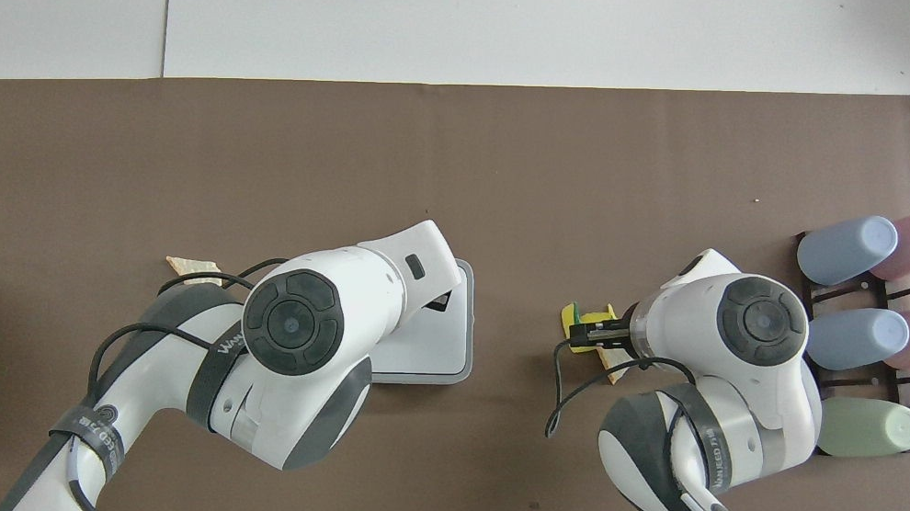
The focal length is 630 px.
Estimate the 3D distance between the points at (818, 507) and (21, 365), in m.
1.099
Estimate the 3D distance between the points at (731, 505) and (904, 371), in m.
0.296
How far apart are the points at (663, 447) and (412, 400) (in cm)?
41.1
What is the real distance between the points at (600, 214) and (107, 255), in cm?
70.3
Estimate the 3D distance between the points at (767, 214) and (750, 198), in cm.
3.4
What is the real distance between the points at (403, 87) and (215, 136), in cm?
28.6
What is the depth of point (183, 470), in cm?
85.0
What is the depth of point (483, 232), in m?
0.898
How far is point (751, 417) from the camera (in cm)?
52.7
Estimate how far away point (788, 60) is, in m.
0.944
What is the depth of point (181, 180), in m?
0.901
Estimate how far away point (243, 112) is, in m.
0.925
